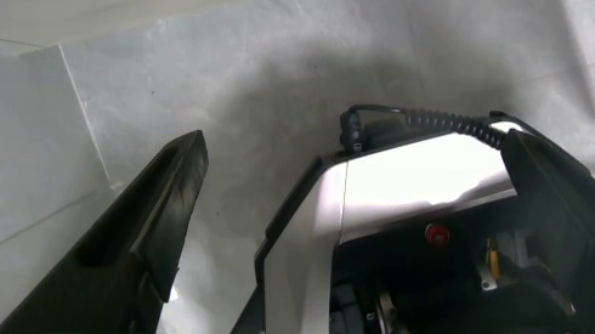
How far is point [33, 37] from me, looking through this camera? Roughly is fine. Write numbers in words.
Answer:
eighteen inches
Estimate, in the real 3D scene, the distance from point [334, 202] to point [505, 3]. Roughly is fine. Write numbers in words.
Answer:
nineteen inches
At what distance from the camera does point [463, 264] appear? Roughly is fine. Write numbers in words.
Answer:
nineteen inches
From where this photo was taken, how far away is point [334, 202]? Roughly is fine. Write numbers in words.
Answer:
eighteen inches
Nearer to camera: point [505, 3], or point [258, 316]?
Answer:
point [258, 316]
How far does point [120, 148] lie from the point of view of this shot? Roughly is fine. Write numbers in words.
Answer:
twenty-six inches
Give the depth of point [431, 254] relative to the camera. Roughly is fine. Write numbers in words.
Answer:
nineteen inches
